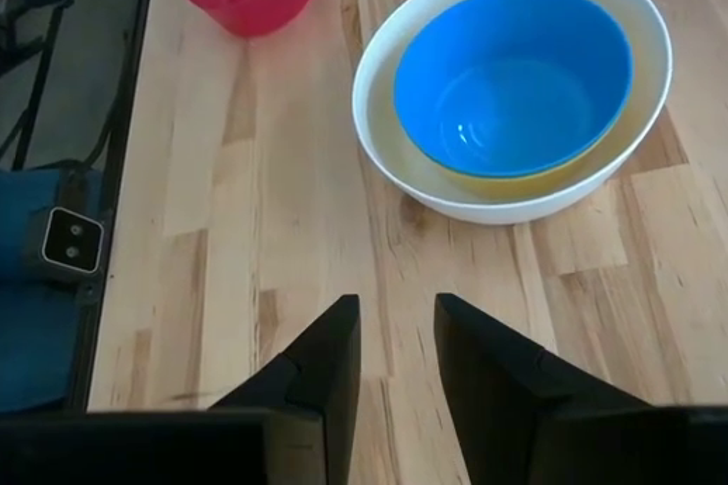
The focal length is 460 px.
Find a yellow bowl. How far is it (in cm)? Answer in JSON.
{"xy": [425, 158], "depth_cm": 24.6}
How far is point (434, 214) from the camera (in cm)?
28.5
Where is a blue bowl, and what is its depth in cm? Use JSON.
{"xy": [513, 76], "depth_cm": 27.8}
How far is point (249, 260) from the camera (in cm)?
32.1
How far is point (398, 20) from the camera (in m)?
0.28
